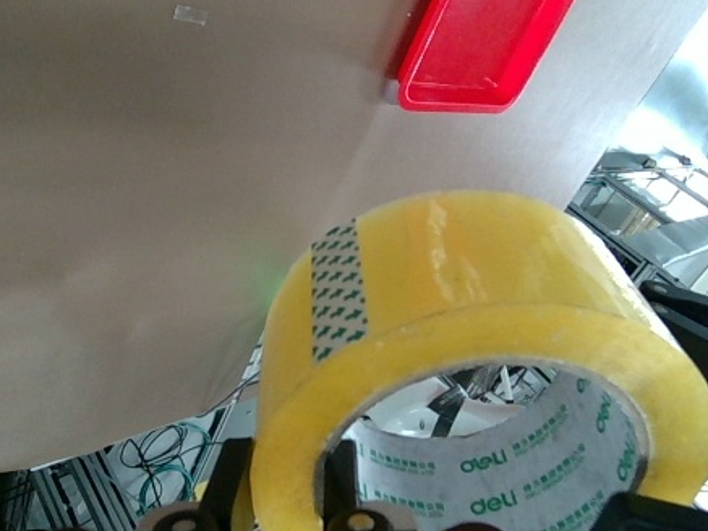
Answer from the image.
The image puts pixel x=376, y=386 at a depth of 5.1 inches.
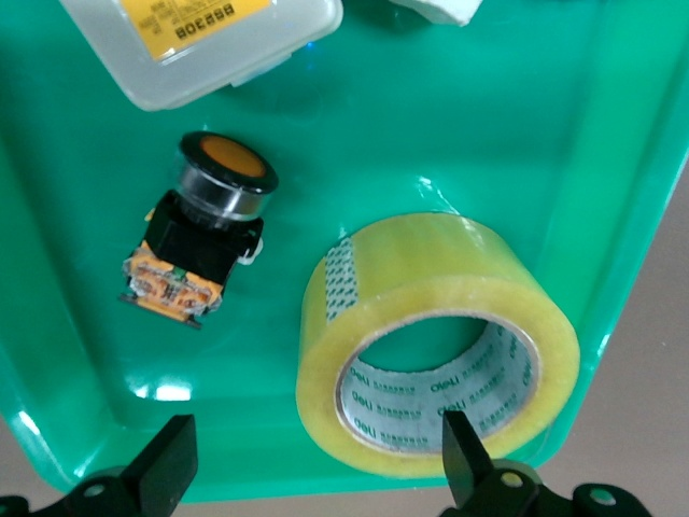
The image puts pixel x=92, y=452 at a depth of 8.3 inches.
